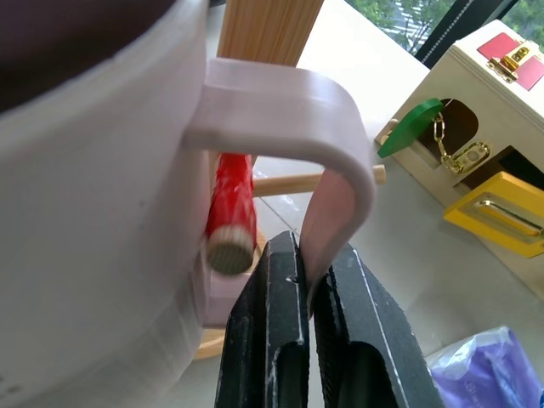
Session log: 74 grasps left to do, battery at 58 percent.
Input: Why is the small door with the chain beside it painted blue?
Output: The door beside the chain is green, not blue.
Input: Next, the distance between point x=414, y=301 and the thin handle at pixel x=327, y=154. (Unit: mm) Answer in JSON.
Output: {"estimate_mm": 313}
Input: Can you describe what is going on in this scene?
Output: A black gripper is closed around the handle of a pale cup-like container that fills the left side of the view. Beyond it are wooden rods, one of them partly covered in red, and a pale box with small colourful doors and metal latches. A purple packet lies at the lower right, and greenery shows through a window at the top.
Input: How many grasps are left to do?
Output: 74 grasps
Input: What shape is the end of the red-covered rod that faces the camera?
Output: Round
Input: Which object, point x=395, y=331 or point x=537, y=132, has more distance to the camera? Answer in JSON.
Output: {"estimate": "point x=537, y=132"}
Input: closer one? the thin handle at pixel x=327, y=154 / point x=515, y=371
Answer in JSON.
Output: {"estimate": "thin handle at pixel x=327, y=154"}
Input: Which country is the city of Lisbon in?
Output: Portugal
